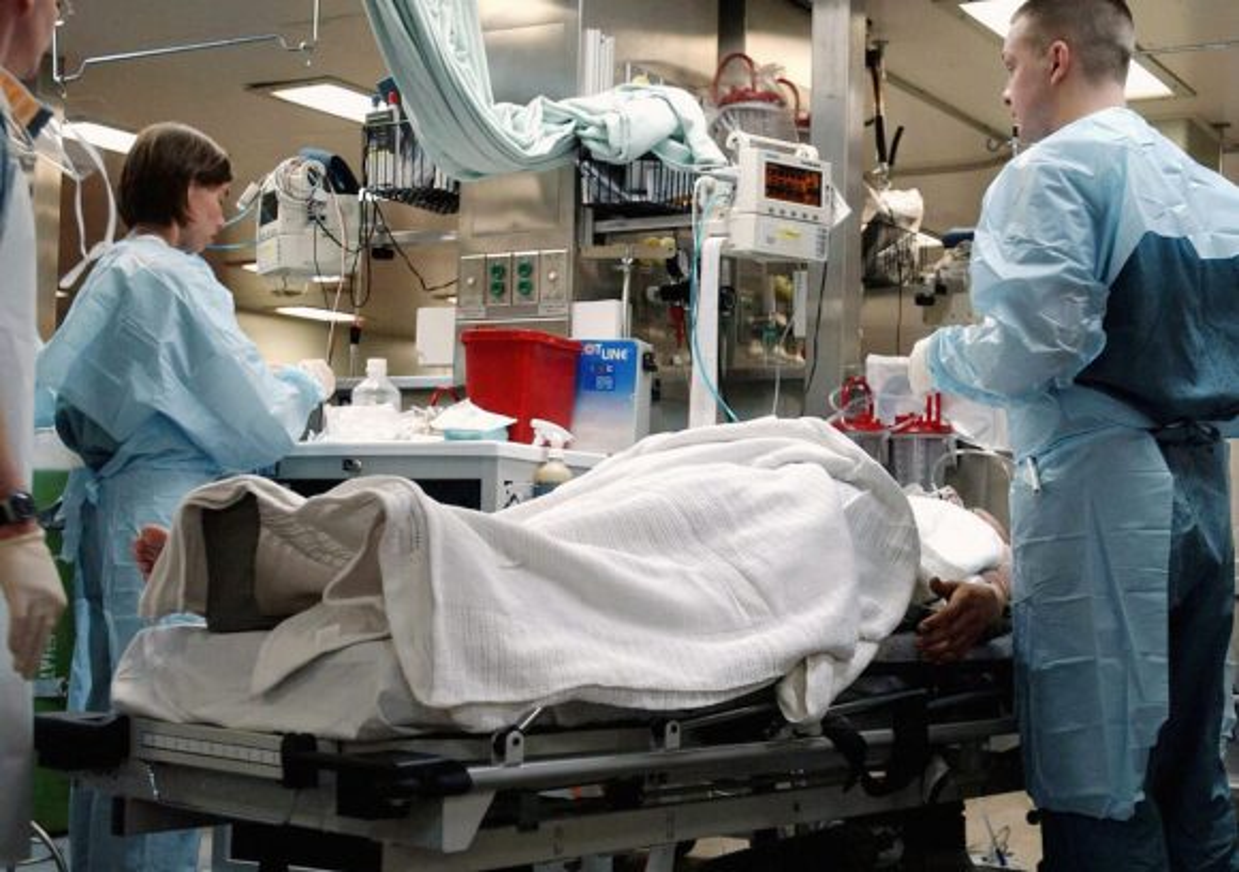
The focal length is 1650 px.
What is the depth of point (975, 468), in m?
4.230
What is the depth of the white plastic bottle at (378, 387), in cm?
468.4
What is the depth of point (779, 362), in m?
5.301
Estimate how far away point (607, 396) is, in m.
4.543
